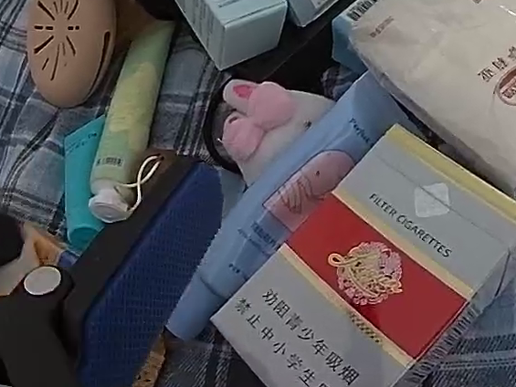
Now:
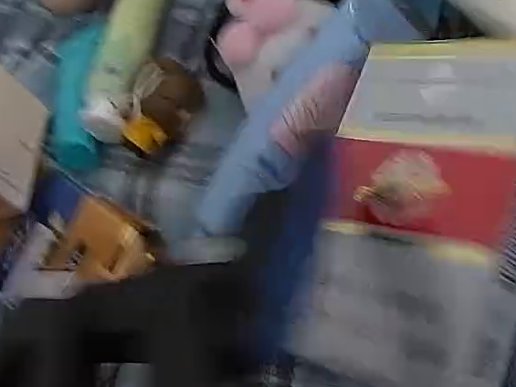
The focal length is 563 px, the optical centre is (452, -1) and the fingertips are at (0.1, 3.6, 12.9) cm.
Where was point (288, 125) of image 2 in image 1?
[282, 199]
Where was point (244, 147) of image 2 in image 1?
[239, 223]
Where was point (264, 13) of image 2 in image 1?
[262, 109]
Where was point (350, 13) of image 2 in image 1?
[347, 106]
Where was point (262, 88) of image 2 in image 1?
[261, 171]
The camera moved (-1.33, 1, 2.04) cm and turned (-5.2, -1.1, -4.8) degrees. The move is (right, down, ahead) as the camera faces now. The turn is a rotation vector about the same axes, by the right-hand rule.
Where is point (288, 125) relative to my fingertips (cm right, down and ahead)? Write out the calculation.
Same point in image 1: (282, 199)
Lens distortion: too large to triangulate
Depth by eye ~ 14.9 cm
Right of the camera ~ -4.6 cm
Down from the camera ~ 3.5 cm
From the fingertips = (right, down, depth) - fingertips = (-4.6, 3.5, 14.9) - (0.1, 3.6, 12.9) = (-4.7, -0.1, 2.0) cm
Between the fingers? no
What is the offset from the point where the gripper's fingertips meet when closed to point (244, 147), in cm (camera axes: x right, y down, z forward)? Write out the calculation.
Same point in image 1: (239, 223)
Lens distortion: too large to triangulate
Depth by eye ~ 14.6 cm
Right of the camera ~ -5.8 cm
Down from the camera ~ 4.1 cm
From the fingertips = (right, down, depth) - fingertips = (-5.8, 4.1, 14.6) - (0.1, 3.6, 12.9) = (-5.9, 0.5, 1.7) cm
Between the fingers? no
